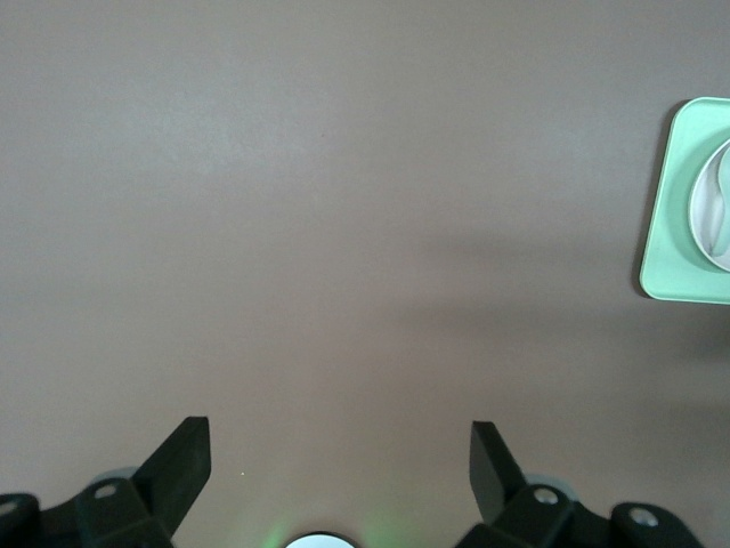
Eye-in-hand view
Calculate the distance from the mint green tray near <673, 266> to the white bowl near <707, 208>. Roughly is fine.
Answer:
85 mm
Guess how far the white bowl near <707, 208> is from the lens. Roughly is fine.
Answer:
583 mm
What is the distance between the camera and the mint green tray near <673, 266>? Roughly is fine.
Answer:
605 mm
